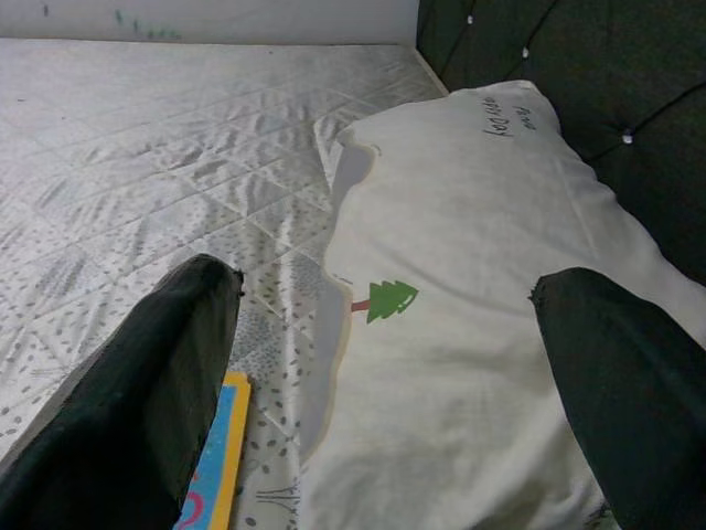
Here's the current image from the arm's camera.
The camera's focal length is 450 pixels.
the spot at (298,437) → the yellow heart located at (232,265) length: no yellow heart in view
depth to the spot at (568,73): 60.1 cm
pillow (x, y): (475,331)
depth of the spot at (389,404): 31.9 cm
